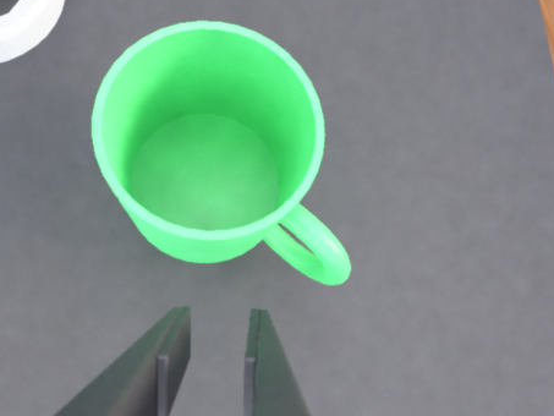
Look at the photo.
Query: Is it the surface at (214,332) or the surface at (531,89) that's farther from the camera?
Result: The surface at (531,89) sits farther back.
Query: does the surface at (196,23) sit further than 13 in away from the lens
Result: no
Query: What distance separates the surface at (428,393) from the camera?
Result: Roughly 10.1 in from the viewpoint.
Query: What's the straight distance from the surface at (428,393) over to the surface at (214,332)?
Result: Somewhere around 4.5 in.
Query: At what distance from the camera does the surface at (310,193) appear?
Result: It's roughly 10.5 in from the lens.
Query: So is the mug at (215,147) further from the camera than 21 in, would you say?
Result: no
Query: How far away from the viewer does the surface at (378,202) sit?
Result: About 10.8 in.
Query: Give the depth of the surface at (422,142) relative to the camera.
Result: Roughly 11.2 in from the viewpoint.
